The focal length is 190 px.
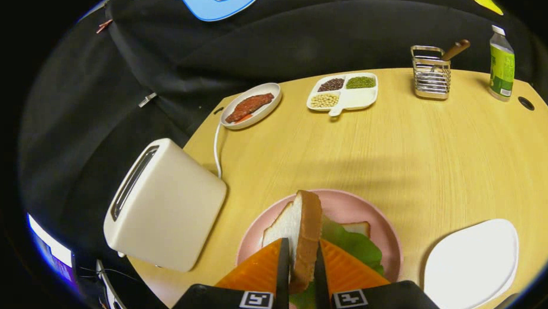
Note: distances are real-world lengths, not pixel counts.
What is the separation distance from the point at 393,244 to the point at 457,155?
0.594 feet

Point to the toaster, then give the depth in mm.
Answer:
(166, 207), 244 mm

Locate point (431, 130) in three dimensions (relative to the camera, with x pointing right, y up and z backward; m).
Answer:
(0.252, 0.050, -0.237)

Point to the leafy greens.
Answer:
(356, 245)

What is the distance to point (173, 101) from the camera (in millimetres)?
894

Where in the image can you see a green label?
[501, 64]

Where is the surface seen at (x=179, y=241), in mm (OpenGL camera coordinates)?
(-156, -151, -252)

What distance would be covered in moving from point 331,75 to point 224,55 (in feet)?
1.34

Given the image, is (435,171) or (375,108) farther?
(375,108)

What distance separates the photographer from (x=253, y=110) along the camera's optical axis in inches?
20.93

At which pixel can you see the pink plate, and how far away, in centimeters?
[379,222], 17.5 centimeters

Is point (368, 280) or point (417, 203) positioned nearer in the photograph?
point (368, 280)

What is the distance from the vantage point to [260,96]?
554mm

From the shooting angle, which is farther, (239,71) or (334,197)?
(239,71)

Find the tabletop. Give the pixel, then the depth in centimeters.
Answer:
(438, 151), 20.8 centimeters

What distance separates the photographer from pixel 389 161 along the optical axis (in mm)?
244

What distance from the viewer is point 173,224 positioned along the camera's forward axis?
0.818ft

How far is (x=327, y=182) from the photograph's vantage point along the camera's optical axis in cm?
27.4

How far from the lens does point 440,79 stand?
0.774 feet

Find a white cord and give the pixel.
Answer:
(216, 151)

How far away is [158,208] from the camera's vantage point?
233mm

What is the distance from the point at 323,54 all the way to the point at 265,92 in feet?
0.75

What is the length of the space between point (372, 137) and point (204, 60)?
72.3cm
